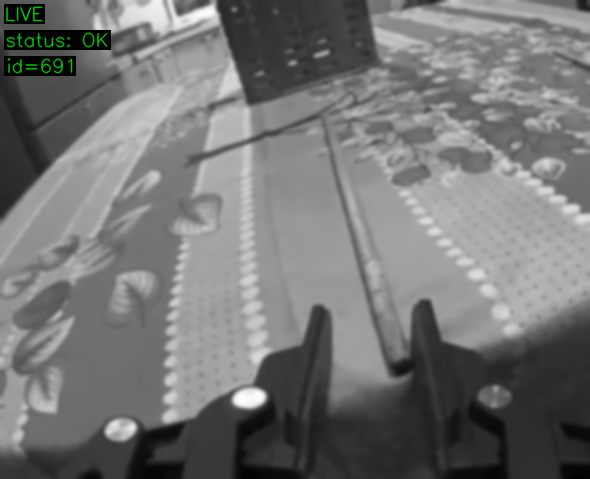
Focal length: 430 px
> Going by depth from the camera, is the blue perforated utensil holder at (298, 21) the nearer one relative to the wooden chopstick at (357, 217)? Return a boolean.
False
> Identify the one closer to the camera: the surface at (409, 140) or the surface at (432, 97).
surface at (409, 140)
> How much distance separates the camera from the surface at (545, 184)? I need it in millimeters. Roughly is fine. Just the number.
169
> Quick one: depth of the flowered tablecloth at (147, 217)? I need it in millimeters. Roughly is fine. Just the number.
273
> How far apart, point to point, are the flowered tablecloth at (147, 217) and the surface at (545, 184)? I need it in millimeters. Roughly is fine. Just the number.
234
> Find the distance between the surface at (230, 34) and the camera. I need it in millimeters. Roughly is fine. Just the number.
391
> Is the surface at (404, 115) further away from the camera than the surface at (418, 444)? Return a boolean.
True
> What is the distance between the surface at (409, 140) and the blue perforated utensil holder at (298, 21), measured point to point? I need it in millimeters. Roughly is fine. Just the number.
211
